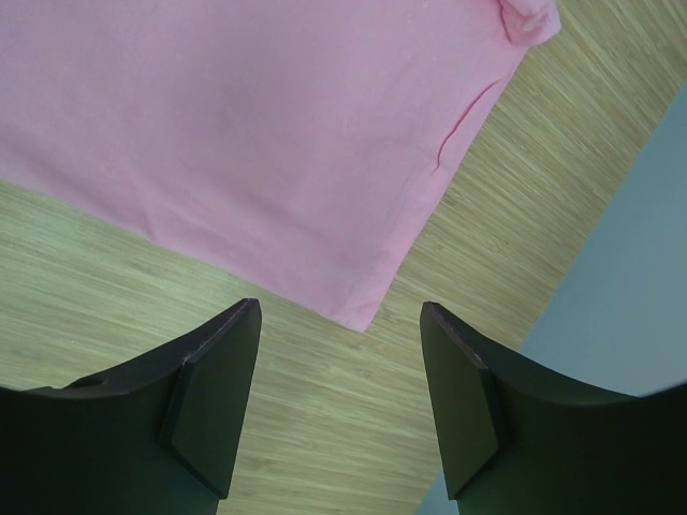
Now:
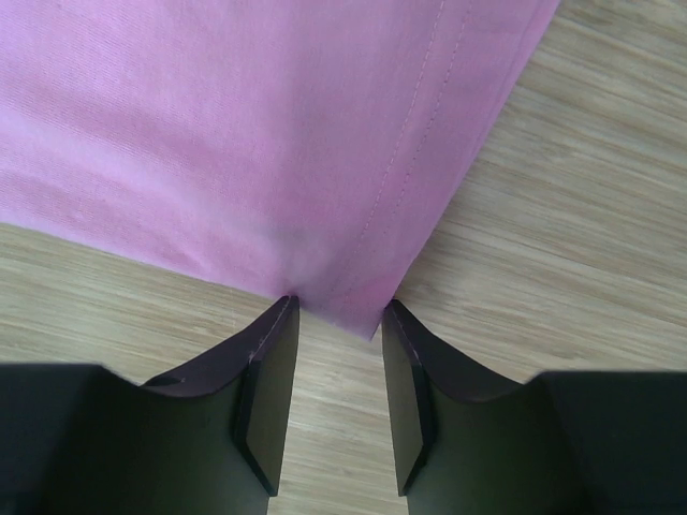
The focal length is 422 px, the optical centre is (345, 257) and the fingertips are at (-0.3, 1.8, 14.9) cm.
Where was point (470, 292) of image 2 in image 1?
[400, 310]
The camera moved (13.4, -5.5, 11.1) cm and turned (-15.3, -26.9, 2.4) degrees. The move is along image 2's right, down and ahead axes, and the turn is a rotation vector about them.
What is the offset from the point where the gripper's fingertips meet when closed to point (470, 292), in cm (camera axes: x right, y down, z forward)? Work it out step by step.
Same point in image 1: (400, 310)
Lens distortion: small
With the camera's turn undone = (400, 310) rotated by (15.3, 26.9, -2.4) degrees = (635, 186)
Parallax in x = 635 - 470 = 165 px
Pixels from centre = 635 - 345 = 290 px
Depth = (focal length · move right - pixels from centre · move ahead) / parallax = (422 · 13.4 - 290 · 11.1) / 165 = (5654.8 - 3219) / 165 = 2435.8 / 165 = 14.8 cm
Right of the camera = (x - centre x) · depth / focal length = (470 - 345) · 14.8 / 422 = 4.4 cm
Down from the camera = (y - centre y) · depth / focal length = (292 - 257) · 14.8 / 422 = 1.2 cm
From the fingertips = (right, down, depth) - fingertips = (4.4, 1.2, 14.8) - (-0.3, 1.8, 14.9) = (4.7, -0.6, -0.1) cm
Between the fingers? maybe
